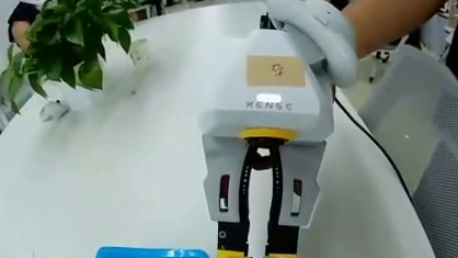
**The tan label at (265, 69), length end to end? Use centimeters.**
2.5 cm

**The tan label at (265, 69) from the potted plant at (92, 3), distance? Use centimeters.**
53.0 cm

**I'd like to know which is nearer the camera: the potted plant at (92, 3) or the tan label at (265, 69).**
The tan label

